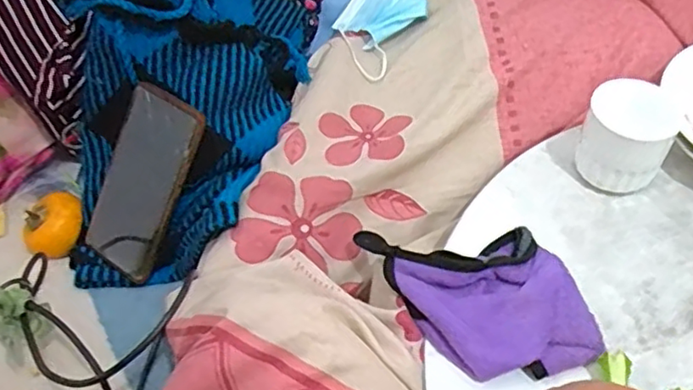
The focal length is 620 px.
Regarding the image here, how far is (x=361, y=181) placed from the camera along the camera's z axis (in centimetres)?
50.6

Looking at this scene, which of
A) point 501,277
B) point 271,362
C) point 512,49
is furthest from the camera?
point 512,49

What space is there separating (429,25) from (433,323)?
32.5 cm

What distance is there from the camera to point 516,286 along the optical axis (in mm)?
421

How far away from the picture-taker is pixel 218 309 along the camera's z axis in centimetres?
41.1

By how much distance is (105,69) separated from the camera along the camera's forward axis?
0.541 m

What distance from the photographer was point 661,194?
0.489 meters

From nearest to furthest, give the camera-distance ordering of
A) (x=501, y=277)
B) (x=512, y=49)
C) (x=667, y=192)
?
(x=501, y=277), (x=667, y=192), (x=512, y=49)

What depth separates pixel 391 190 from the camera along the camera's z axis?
0.516m

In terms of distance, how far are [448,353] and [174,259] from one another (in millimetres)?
269

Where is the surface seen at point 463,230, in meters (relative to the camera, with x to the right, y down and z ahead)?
(0.090, 0.027, 0.475)

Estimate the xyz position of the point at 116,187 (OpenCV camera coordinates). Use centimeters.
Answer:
(-20.4, -0.6, 55.8)

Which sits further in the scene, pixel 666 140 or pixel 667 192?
pixel 667 192

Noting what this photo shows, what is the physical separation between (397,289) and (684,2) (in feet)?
1.290

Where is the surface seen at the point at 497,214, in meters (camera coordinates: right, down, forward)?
(0.117, 0.016, 0.479)

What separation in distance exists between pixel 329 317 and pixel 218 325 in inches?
2.82

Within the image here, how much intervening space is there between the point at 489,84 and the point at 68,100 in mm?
371

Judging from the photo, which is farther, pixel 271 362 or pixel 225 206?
pixel 225 206

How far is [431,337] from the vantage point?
1.346 feet

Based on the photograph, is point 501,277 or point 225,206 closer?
point 501,277

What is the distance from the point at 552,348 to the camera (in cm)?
39.6

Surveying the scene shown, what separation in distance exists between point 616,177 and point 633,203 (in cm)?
3.1

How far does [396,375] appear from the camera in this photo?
0.391 m
